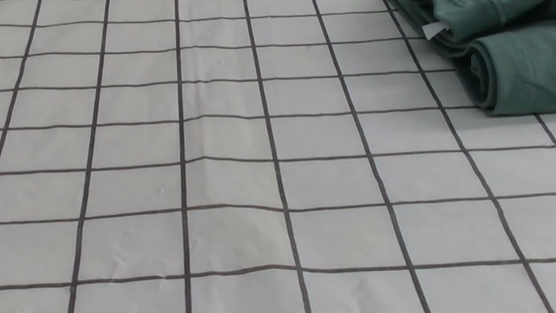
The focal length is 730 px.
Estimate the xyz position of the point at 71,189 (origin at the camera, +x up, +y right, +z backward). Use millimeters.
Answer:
(-15, -98, -339)

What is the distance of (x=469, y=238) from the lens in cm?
32.2

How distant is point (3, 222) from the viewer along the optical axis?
31.9 centimetres

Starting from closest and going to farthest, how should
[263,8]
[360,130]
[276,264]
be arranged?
[276,264] → [360,130] → [263,8]

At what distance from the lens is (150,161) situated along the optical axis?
35.9 centimetres

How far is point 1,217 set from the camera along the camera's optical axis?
0.32 meters

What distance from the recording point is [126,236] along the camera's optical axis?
0.32 m

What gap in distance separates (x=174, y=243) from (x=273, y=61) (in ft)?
0.55

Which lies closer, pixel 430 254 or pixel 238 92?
pixel 430 254

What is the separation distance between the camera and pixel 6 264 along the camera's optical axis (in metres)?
0.30

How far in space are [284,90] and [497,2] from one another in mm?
124

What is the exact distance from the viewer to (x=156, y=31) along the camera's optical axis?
473 mm

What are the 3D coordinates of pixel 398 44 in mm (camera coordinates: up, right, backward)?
(69, 73, -465)

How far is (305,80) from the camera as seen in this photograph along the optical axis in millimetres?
428

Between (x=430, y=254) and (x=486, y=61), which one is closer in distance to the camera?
(x=430, y=254)

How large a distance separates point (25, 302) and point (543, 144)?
0.857ft

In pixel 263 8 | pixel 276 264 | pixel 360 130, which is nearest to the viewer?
pixel 276 264

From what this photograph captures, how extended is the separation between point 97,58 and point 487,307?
27.1 cm

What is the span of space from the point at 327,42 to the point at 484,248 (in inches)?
7.57

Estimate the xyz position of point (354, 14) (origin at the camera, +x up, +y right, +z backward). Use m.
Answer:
(0.093, 0.050, -0.497)

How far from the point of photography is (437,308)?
289mm

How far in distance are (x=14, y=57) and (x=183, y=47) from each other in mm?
103
